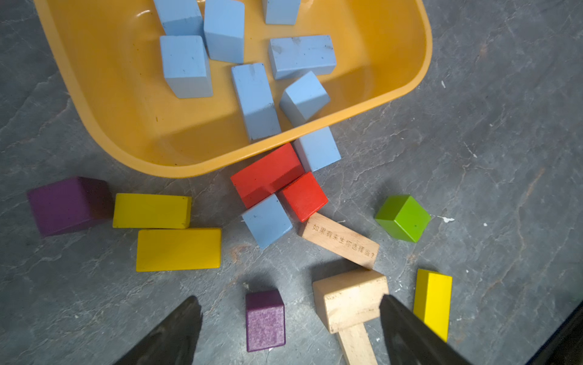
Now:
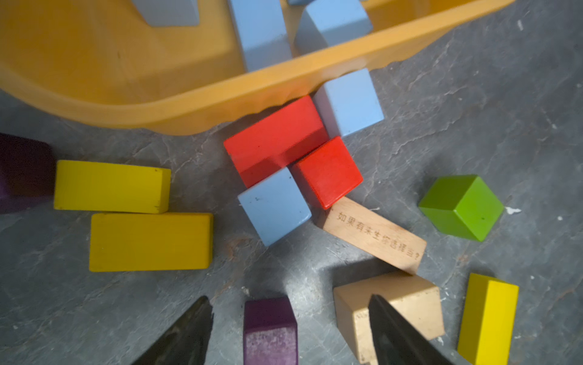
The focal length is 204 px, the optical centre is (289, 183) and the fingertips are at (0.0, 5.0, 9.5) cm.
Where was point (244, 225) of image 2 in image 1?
[245, 236]
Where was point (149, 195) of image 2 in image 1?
[178, 216]
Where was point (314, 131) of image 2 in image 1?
[294, 167]
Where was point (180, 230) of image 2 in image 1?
[200, 240]
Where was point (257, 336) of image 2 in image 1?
[256, 314]
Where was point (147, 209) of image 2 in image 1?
[176, 226]
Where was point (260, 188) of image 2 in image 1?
[257, 208]
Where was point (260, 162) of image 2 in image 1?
[255, 190]
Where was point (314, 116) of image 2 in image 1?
[293, 156]
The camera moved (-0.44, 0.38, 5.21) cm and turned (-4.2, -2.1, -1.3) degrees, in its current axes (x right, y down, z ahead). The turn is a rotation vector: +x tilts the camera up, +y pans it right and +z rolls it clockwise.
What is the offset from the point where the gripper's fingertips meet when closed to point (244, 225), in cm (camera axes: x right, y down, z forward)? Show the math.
Match in image 1: (245, 236)
Lens distortion: small
Without the rotation = (245, 236) rotated by (4.2, 2.1, 1.3) degrees = (252, 219)
Disparity in x = 252 − 244 = 8 px, too small to triangulate
Depth ≈ 13.4 cm
Right of the camera ≈ -3.0 cm
Down from the camera ≈ 2.5 cm
From the fingertips = (right, down, depth) − fingertips = (-3.0, 2.5, 13.4) − (0.0, 5.0, 9.5) = (-3.0, -2.5, 3.9) cm
Would the fingertips close on that exact spot? no
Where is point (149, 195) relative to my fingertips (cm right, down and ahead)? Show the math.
Match in image 1: (178, 216)
Lens distortion: small
Without the rotation = (178, 216) rotated by (4.2, 2.1, 1.3) degrees = (188, 198)
Disparity in x = 188 − 149 = 39 px
Pixels from centre = 188 − 289 = -101 px
Depth = (focal length × move right − pixels from centre × move ahead) ÷ disparity = (204 × (-0.44) − (-101) × 5.21) ÷ 39 = (-89.76 − (-526.21)) ÷ 39 = 436.45 ÷ 39 = 11.2 cm
Right of the camera = (x − centre x) × depth ÷ focal length = (149 − 289) × 11.2 ÷ 204 = -7.7 cm
Down from the camera = (y − centre y) × depth ÷ focal length = (195 − 183) × 11.2 ÷ 204 = 0.7 cm
From the fingertips = (right, down, depth) − fingertips = (-7.7, 0.7, 11.2) − (0.0, 5.0, 9.5) = (-7.7, -4.3, 1.7) cm
Would the fingertips close on that exact spot? no
